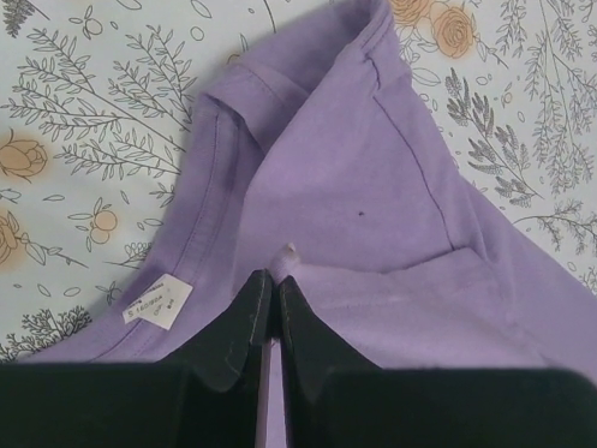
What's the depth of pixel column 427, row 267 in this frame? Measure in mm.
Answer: About 286 mm.
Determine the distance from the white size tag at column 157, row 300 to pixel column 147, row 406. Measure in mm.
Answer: It comes to 202 mm.
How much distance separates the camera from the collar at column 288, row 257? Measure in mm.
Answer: I'd estimate 235 mm.
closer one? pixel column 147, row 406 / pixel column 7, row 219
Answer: Pixel column 147, row 406 is nearer.
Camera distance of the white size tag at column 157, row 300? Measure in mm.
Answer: The white size tag at column 157, row 300 sits about 222 mm away.
